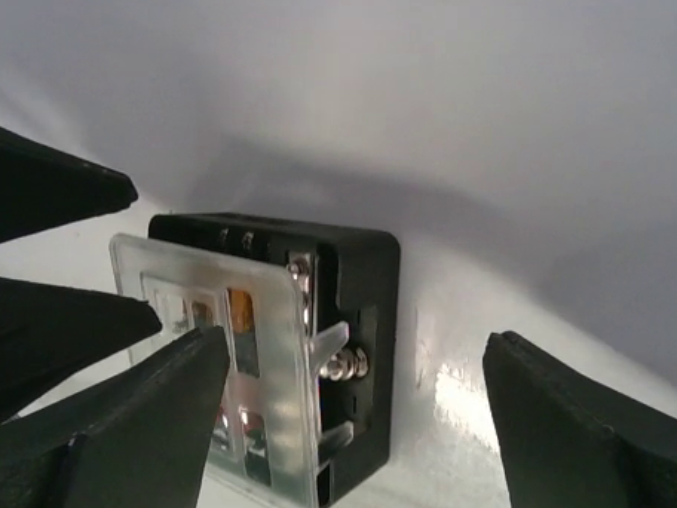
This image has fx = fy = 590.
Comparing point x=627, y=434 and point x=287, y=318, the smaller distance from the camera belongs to point x=627, y=434.
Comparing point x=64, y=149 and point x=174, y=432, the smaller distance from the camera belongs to point x=174, y=432.
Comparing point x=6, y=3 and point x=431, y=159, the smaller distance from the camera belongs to point x=431, y=159.
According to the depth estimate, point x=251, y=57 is 21.9 centimetres from the camera.
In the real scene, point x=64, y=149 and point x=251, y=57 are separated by 13.8 centimetres, point to point.
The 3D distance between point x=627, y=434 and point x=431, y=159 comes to 11.5 centimetres.
